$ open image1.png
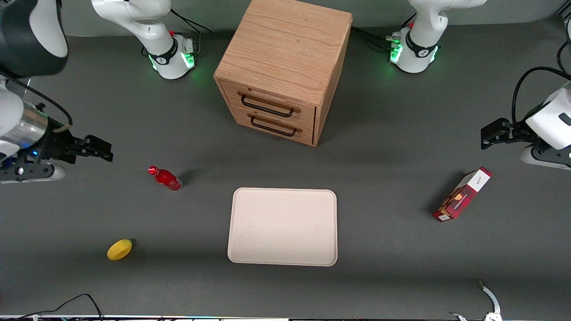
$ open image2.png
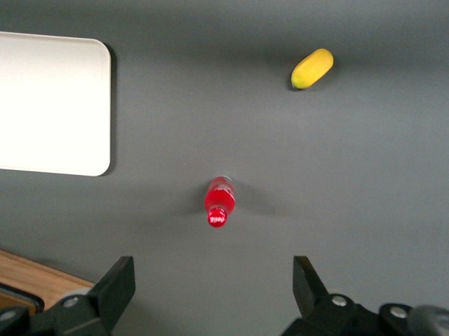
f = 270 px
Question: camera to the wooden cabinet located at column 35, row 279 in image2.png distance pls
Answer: 54.9 cm

